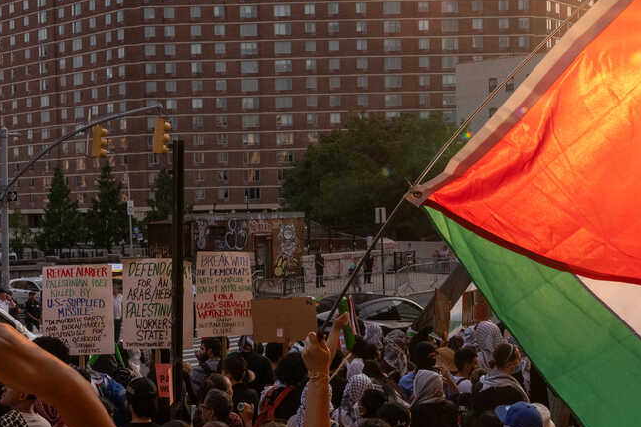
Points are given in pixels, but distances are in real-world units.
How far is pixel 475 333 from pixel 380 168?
5040cm

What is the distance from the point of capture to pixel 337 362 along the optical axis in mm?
10378

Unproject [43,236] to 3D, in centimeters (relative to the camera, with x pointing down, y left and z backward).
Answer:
(186, 2261, -7683)

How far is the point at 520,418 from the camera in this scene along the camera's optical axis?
547 centimetres

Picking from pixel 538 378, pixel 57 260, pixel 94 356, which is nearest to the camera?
pixel 538 378

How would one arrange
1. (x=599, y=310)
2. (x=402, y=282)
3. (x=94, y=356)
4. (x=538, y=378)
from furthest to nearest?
(x=402, y=282)
(x=94, y=356)
(x=538, y=378)
(x=599, y=310)

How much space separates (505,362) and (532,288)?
582cm

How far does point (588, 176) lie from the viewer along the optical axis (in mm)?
3943

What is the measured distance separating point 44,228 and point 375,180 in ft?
100

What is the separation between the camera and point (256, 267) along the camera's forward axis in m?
47.4

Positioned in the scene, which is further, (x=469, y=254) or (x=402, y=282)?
(x=402, y=282)

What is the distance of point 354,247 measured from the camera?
62.3 m

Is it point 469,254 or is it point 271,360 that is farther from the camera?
point 271,360

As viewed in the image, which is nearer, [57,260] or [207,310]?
[207,310]

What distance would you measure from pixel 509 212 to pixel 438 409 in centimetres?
350

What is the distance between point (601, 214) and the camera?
3.83 metres

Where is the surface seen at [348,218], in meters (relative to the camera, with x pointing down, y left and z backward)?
(0.35, -1.76, -63.65)

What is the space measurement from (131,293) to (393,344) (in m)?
4.15

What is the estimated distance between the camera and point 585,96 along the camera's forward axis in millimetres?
4056

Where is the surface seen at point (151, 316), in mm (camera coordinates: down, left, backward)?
(1116, 1835, -10335)

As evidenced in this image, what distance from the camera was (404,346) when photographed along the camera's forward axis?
1273 cm

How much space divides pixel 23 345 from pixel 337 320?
2.74m

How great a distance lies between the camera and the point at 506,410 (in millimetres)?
5588
